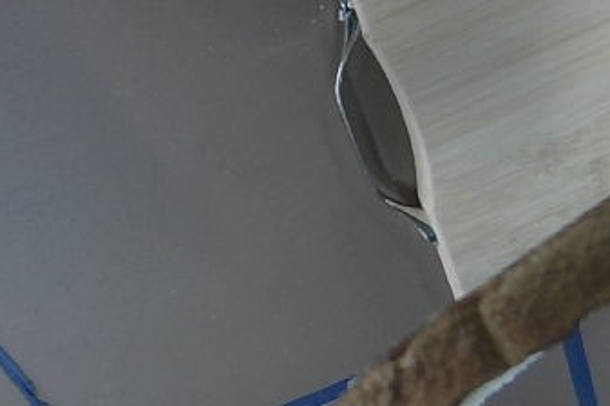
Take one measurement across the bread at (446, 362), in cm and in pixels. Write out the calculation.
Real size ≈ 1.6 cm
Endpoints: (421, 330), (478, 403)
Size in pixels = sqrt((478 - 421)^2 + (403 - 330)^2) = 93 px
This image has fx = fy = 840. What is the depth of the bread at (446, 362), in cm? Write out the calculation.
Distance from the camera = focal length * real size / size in pixels = 840 * 1.6 / 93 = 14.5 cm
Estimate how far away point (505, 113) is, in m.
0.323
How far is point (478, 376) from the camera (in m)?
0.144
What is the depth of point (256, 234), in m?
0.350
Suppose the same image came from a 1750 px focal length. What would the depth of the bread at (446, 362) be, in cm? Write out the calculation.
Distance from the camera = focal length * real size / size in pixels = 1750 * 1.6 / 93 = 30.1 cm
